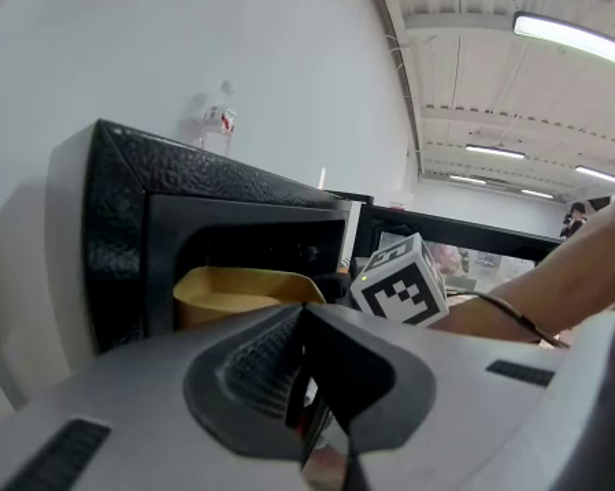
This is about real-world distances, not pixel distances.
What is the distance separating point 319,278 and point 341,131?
3.150 feet

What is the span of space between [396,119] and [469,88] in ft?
3.898

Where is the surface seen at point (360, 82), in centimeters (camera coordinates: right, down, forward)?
(35.5, -100.7, 102.6)

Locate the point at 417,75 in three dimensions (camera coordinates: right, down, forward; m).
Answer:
(1.432, -2.055, 1.877)

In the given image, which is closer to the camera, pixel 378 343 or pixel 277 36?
pixel 378 343

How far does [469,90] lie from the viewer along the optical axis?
1837 millimetres

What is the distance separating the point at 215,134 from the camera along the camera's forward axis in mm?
366

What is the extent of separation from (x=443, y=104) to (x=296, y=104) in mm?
3154

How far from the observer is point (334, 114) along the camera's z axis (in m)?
0.873

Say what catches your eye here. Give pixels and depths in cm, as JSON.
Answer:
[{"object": "container", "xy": [241, 292], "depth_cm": 28.8}, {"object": "fridge", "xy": [123, 226], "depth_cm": 5.4}]

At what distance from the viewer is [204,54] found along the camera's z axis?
1.024ft

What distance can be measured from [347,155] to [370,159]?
495mm

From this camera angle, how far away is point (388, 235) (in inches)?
13.67

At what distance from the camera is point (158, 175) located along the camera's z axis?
0.060 meters

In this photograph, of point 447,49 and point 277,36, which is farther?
point 447,49

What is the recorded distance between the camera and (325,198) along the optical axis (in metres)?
0.237

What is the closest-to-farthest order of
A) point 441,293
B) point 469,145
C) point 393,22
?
1. point 441,293
2. point 393,22
3. point 469,145

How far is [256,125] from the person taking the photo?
0.525 meters
